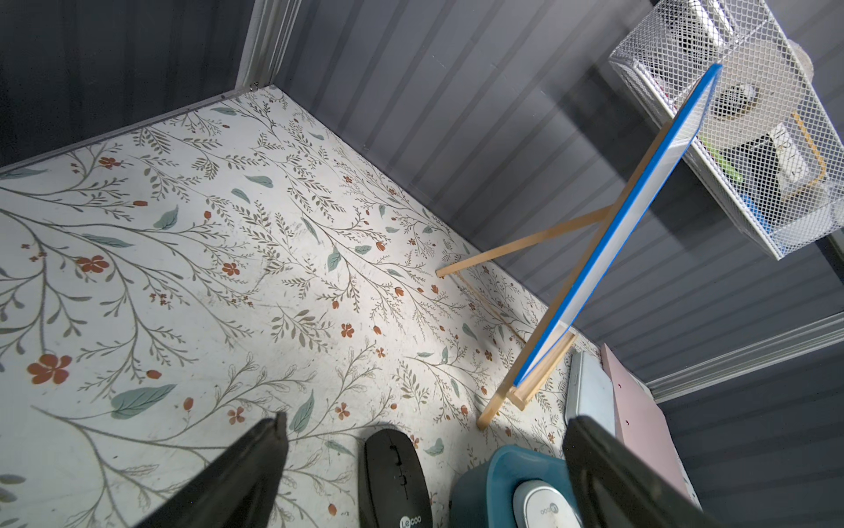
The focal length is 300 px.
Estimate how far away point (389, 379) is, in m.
0.327
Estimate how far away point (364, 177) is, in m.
0.523
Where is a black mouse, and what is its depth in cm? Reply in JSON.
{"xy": [394, 499], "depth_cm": 23.6}
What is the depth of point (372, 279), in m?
0.397
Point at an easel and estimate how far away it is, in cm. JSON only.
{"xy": [678, 133], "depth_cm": 21.0}
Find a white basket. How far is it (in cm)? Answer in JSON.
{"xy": [766, 152], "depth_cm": 38.3}
